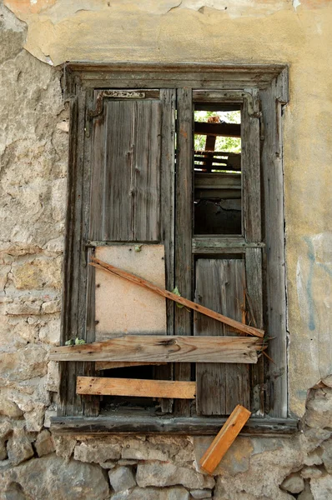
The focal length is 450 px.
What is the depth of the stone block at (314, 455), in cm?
294.7
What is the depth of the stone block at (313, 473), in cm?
294.1
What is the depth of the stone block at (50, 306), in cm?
310.9
